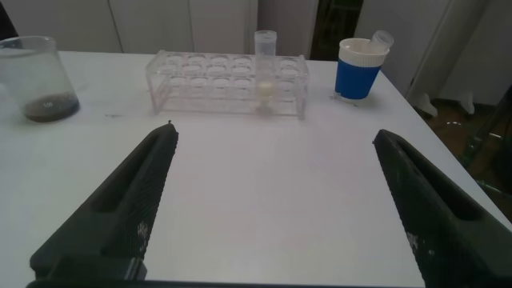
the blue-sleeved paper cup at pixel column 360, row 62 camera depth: 0.40 m.
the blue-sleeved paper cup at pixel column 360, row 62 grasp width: 0.07 m.
